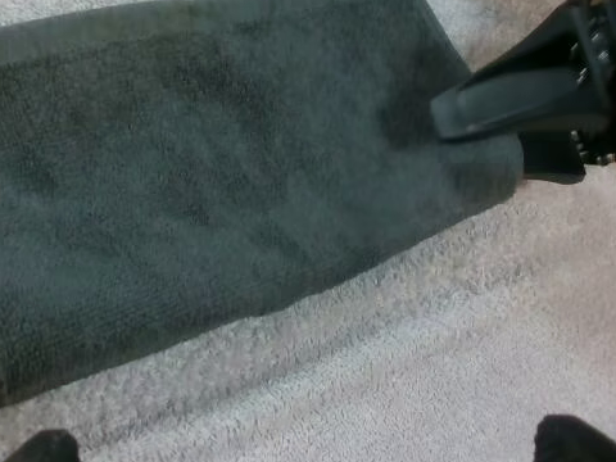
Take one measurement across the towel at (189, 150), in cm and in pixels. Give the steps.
Real size ≈ 13.8 cm
Opposite edges: (138, 5), (248, 315)
Apparent size = √((248 − 138)² + (315 − 5)²) = 329 px
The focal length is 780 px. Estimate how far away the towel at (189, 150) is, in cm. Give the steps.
Distance = focal length × real size ÷ apparent size = 780 × 13.8 ÷ 329 = 32.7 cm
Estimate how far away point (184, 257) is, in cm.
30.5
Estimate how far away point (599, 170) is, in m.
0.485
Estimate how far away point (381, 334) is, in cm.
37.2
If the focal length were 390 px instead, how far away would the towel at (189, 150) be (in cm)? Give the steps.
Distance = focal length × real size ÷ apparent size = 390 × 13.8 ÷ 329 = 16.4 cm
